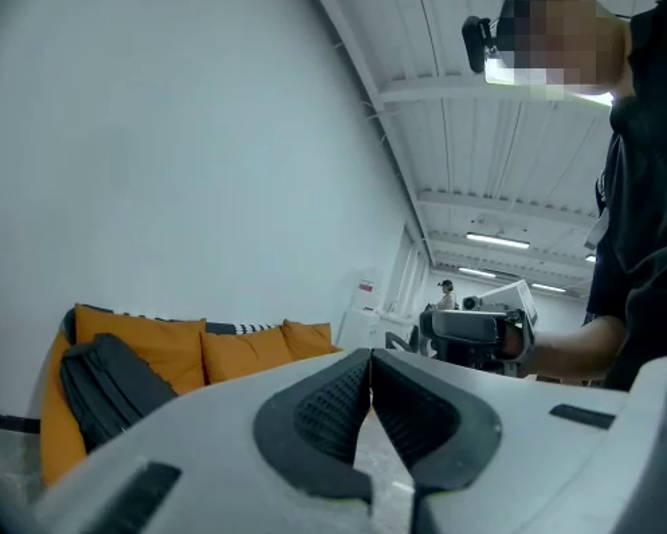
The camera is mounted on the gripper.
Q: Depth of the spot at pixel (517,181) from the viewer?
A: Depth: 1.711 m.
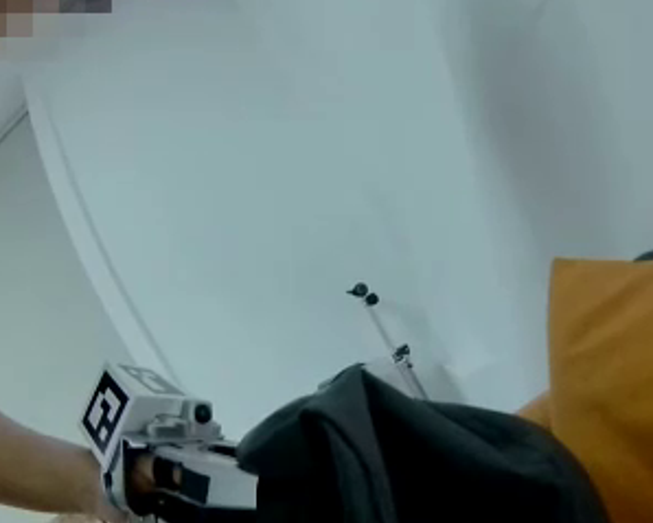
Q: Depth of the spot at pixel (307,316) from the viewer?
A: Depth: 1.118 m.
